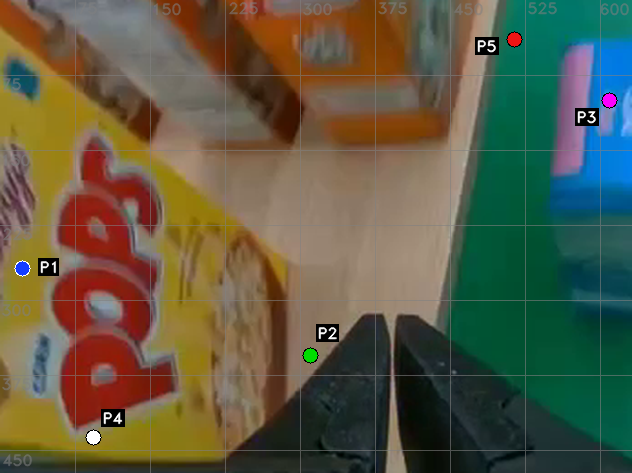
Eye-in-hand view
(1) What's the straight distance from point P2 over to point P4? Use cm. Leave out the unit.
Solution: 8.3
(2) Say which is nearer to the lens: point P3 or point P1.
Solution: point P1
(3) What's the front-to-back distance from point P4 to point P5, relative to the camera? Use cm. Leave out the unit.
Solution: 27.4
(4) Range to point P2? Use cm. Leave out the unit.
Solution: 18.2
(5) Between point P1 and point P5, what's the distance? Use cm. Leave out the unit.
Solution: 36.1
